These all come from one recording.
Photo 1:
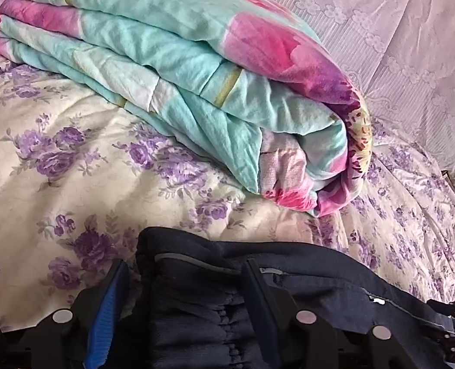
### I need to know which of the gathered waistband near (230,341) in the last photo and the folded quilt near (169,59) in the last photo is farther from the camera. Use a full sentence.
Checking the gathered waistband near (230,341) in the last photo against the folded quilt near (169,59) in the last photo, the farther from the camera turns out to be the folded quilt.

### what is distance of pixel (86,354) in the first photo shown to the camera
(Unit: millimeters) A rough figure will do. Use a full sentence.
Pixel (86,354) in the first photo shown appears at a camera distance of 55 millimeters.

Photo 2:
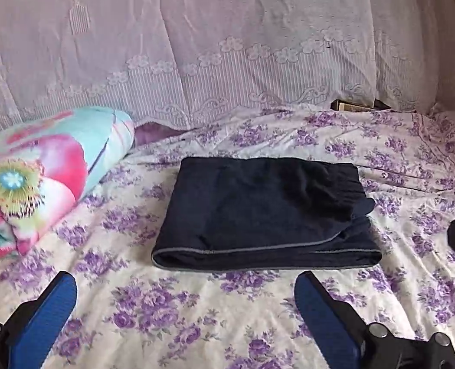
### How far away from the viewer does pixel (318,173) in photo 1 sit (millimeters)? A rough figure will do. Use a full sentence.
The camera's distance to pixel (318,173) in photo 1 comes out to 196 millimeters.

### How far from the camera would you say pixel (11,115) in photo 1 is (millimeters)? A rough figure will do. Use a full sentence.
The camera's distance to pixel (11,115) in photo 1 comes out to 118 millimeters.

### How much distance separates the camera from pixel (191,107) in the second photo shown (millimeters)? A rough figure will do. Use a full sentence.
The distance from the camera to pixel (191,107) in the second photo shown is 600 millimeters.

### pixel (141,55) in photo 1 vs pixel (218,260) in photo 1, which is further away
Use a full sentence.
Between pixel (141,55) in photo 1 and pixel (218,260) in photo 1, the object deeper in the scene is pixel (141,55) in photo 1.

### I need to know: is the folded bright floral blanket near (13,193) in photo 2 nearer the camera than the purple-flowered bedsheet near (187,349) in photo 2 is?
No.

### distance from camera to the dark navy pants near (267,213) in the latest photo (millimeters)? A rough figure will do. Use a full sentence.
The range from the camera to the dark navy pants near (267,213) in the latest photo is 322 millimeters.

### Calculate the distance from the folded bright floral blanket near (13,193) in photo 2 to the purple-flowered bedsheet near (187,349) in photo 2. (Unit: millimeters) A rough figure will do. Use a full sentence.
As the crow flies, the folded bright floral blanket near (13,193) in photo 2 to the purple-flowered bedsheet near (187,349) in photo 2 is 256 millimeters.

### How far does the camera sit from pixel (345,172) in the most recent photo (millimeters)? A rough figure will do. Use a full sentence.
The distance from the camera to pixel (345,172) in the most recent photo is 356 millimeters.

